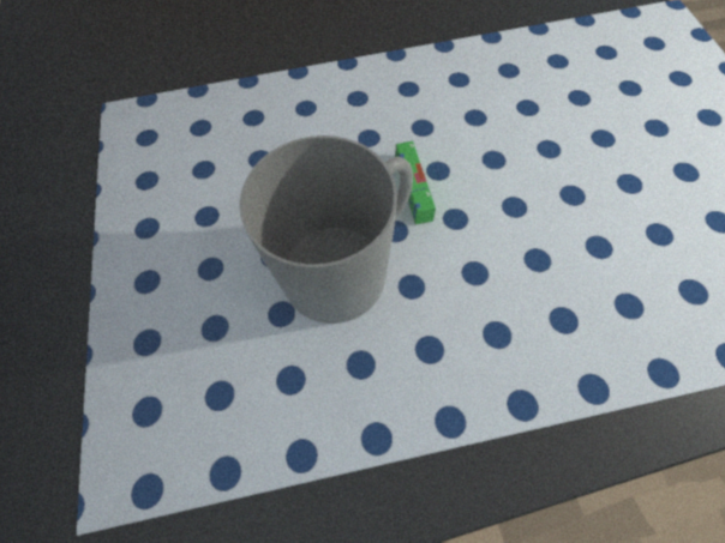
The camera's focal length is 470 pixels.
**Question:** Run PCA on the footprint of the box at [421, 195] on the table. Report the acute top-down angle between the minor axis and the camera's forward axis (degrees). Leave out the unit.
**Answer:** 78

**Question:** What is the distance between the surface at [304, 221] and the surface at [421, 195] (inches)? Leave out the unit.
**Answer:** 4.0

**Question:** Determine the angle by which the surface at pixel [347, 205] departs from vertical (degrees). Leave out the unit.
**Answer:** 3

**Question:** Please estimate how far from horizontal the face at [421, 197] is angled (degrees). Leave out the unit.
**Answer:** 0

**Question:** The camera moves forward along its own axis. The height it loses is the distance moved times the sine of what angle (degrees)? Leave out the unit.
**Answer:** 65

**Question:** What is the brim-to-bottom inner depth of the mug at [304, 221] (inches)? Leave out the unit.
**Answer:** 4.3

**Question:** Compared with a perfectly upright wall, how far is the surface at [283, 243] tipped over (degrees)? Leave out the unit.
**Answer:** 3

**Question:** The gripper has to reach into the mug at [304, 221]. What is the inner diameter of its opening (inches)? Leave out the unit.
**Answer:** 3.8

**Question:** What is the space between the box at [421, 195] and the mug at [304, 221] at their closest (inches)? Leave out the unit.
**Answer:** 0.7

